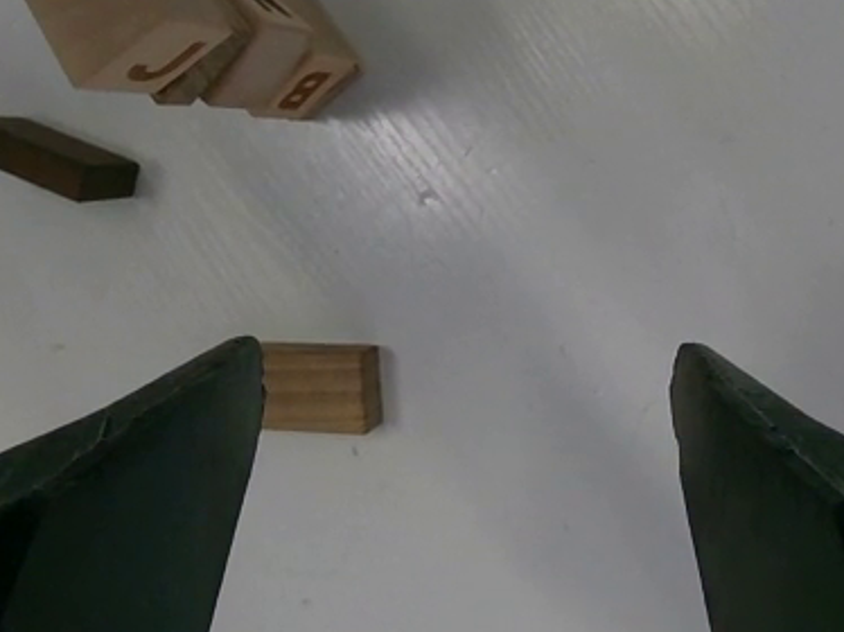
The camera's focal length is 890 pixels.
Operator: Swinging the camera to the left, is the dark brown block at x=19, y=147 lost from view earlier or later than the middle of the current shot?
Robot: later
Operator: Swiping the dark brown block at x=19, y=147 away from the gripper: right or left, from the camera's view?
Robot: left
